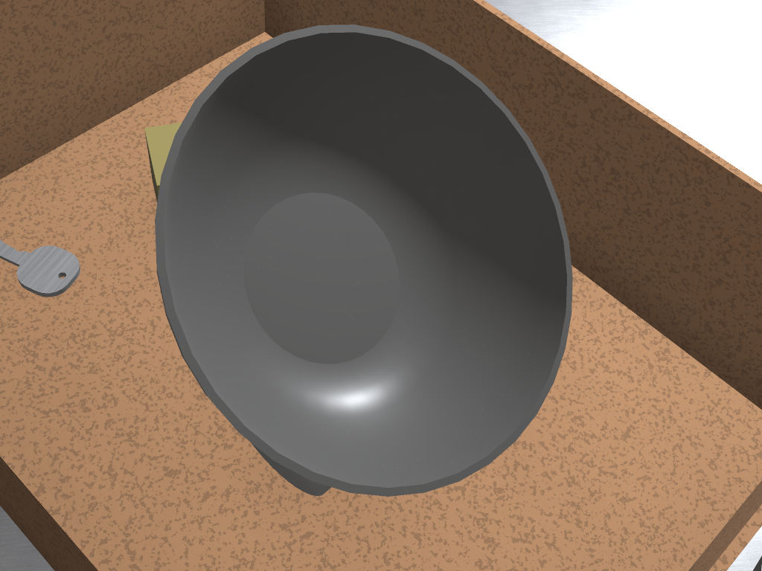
Question: Of the bowl seen at x=363, y=260 and the key seen at x=43, y=268, is the latter farther from the camera? Answer yes or no.
Answer: yes

Question: Of point x=184, y=207 and point x=434, y=152, is the latter farther from the camera? Answer yes or no.
Answer: yes

Question: Camera-to-point x=504, y=89 range? In centimeters, please. Roughly is fine. Spell it out.
Answer: forty-nine centimetres

Question: If you stretched a string from the bowl seen at x=363, y=260 straight to the key seen at x=43, y=268, how long would it be? In centimeters, please. Roughly is fine. Spell it out.
Answer: nineteen centimetres

